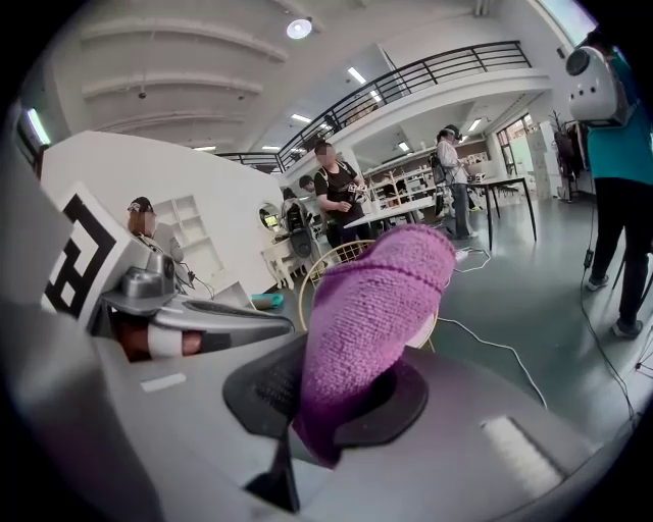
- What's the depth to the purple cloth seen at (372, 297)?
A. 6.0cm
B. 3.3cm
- A. 6.0cm
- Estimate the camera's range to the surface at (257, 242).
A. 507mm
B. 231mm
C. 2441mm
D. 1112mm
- C. 2441mm
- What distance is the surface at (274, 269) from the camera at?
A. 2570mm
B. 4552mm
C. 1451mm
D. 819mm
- A. 2570mm
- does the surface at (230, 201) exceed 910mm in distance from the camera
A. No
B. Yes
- B. Yes
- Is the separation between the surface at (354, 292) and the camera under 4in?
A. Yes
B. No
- A. Yes
